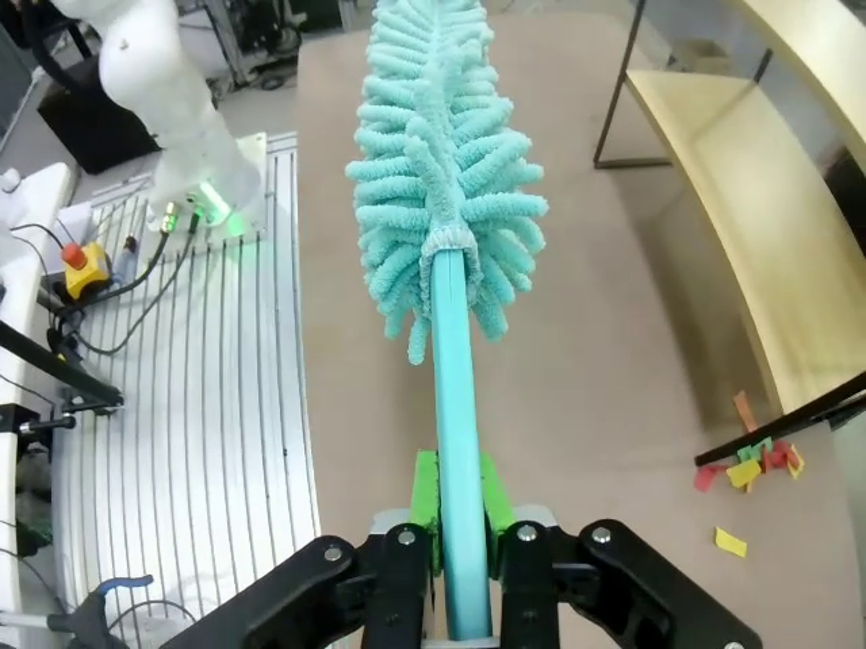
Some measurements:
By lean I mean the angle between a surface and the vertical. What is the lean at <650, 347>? 90°
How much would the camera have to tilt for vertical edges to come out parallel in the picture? 65°
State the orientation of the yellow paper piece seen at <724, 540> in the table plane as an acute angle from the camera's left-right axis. 31°
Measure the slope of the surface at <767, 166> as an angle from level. 1°
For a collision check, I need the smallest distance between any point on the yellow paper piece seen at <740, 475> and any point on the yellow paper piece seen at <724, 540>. 48 millimetres
